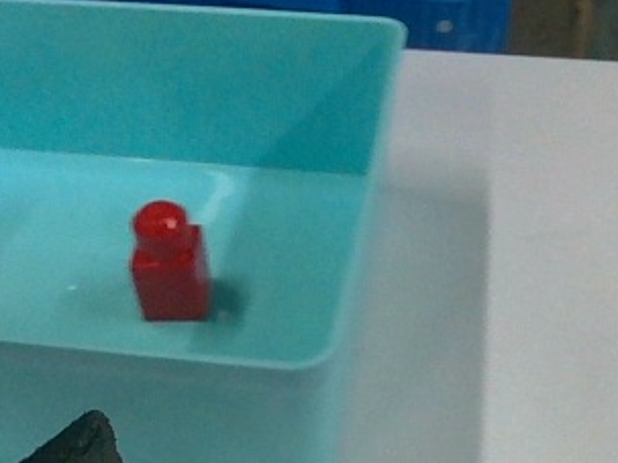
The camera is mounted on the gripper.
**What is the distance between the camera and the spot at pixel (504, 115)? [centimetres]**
~54 centimetres

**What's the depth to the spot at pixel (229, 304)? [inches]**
~16 inches

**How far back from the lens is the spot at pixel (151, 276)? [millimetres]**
~381 millimetres

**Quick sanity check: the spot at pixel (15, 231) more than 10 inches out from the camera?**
yes

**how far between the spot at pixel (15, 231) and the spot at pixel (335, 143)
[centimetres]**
~18 centimetres

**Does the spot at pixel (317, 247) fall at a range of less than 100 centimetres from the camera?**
yes

